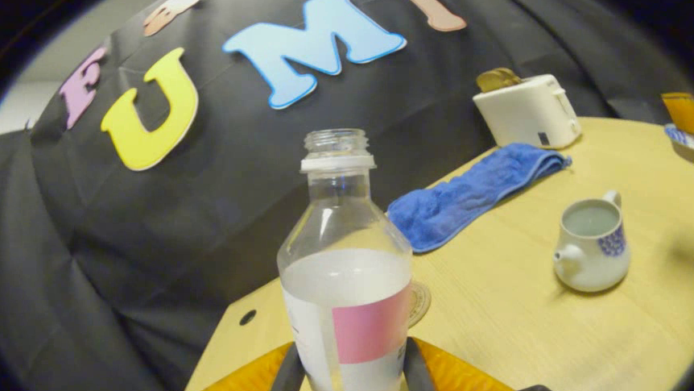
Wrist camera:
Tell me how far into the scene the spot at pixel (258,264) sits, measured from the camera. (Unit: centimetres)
Somewhere near 63.2 centimetres.
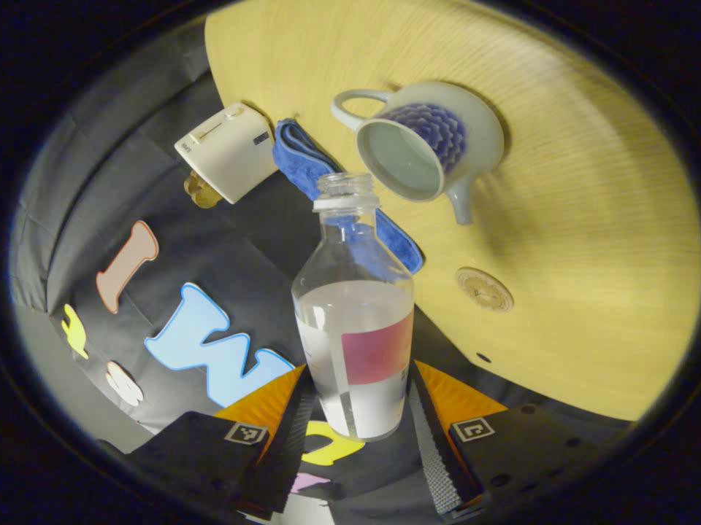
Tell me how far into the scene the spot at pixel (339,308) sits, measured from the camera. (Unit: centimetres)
Somewhere near 9.1 centimetres.
